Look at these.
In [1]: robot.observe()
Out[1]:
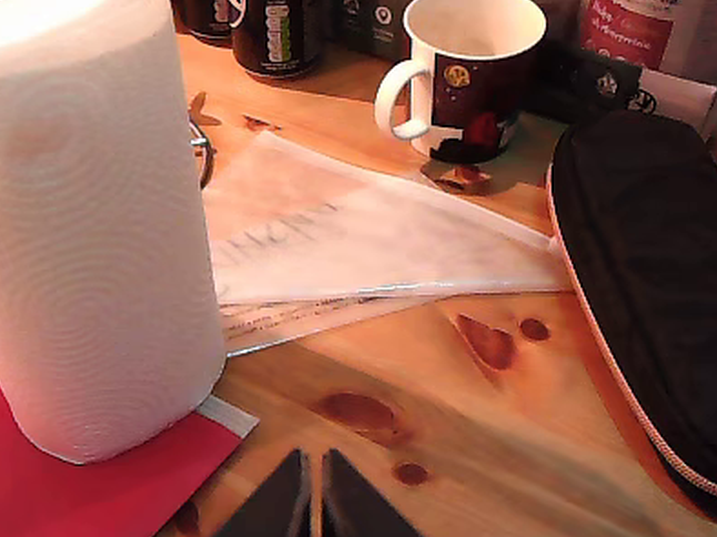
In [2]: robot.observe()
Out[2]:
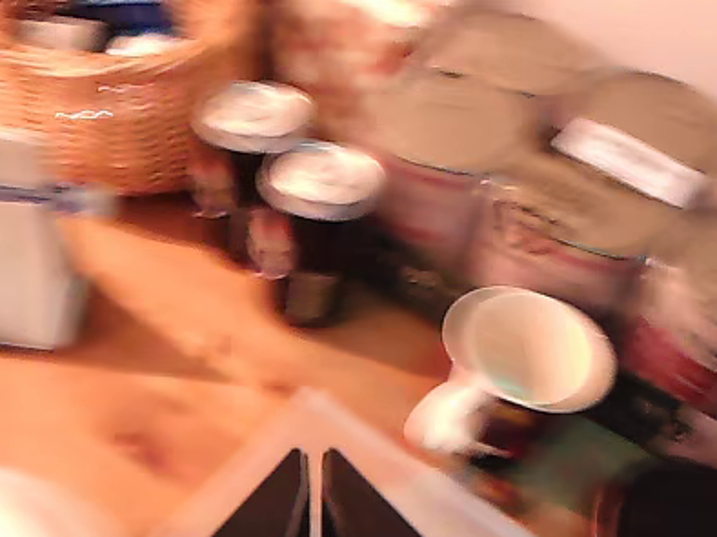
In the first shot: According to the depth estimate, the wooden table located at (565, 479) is 37.4 centimeters from the camera.
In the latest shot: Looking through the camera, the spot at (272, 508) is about 10.7 centimeters away.
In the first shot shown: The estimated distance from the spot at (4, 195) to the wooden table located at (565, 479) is 26.5 centimeters.
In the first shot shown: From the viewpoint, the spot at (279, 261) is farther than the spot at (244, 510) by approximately 35.6 centimeters.
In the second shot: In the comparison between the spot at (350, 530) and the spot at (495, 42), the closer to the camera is the spot at (350, 530).
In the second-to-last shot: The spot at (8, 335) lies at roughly 29.6 centimeters from the camera.
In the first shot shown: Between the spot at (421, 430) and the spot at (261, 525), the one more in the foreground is the spot at (261, 525).
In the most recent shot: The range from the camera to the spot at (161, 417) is 48.1 centimeters.
